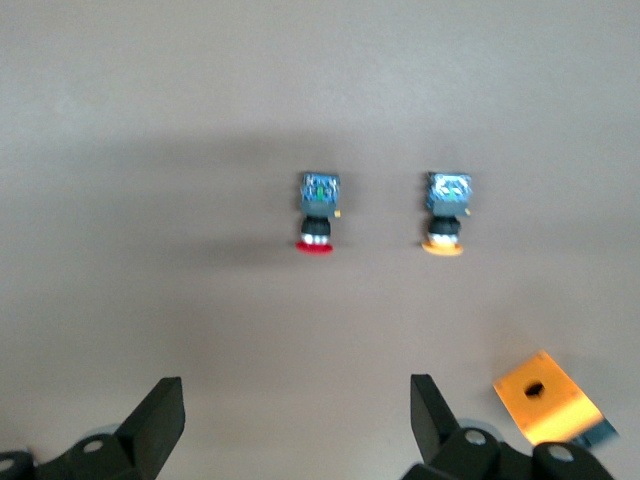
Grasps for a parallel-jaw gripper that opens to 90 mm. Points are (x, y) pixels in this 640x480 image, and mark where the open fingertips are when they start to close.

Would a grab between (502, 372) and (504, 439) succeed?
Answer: No

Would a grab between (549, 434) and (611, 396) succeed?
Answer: Yes

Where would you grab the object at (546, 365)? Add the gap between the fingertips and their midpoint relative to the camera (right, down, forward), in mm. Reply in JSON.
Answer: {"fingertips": [[508, 422], [581, 379]], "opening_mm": 86, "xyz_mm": [234, 168, 404]}

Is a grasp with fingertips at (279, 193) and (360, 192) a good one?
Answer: Yes

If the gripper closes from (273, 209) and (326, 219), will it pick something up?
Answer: No

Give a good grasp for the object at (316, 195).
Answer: [[291, 192], [348, 193]]

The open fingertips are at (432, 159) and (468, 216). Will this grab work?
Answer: Yes

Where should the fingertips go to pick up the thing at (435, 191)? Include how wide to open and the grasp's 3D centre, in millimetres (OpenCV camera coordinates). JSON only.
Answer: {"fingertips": [[413, 210], [473, 210]], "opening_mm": 59, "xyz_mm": [119, -31, 381]}

